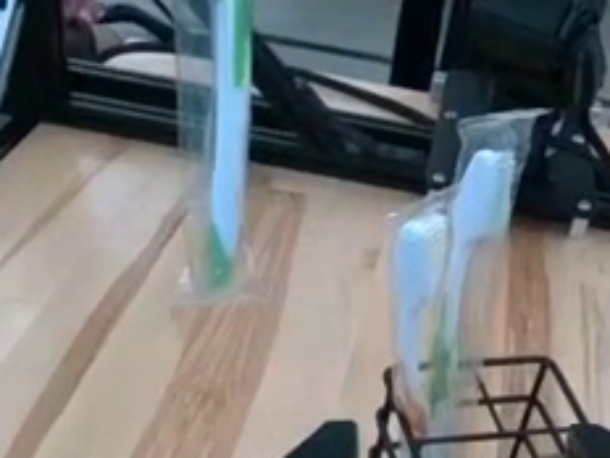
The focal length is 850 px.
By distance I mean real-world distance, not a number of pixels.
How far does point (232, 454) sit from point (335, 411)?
0.199 ft

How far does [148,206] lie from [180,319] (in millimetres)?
123

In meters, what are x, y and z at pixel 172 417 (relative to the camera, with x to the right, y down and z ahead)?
(-0.067, 0.097, 0.438)

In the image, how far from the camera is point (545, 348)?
0.51m

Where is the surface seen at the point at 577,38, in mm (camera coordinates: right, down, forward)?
(174, -121, 544)

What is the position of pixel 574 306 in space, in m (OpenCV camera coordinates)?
(0.176, 0.051, 0.543)

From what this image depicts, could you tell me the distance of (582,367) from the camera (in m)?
0.49

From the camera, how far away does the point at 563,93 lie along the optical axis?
1.865ft

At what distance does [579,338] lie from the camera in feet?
1.70

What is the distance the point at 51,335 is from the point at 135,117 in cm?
24.0

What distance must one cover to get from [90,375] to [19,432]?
5.0 centimetres

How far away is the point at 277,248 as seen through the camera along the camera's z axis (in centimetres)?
57.1

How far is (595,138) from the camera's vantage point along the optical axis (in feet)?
2.09

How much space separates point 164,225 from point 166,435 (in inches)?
7.45

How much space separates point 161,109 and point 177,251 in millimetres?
171

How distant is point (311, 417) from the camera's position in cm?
44.5

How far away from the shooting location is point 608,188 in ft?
2.08

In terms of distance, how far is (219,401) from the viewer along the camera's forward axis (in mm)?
450
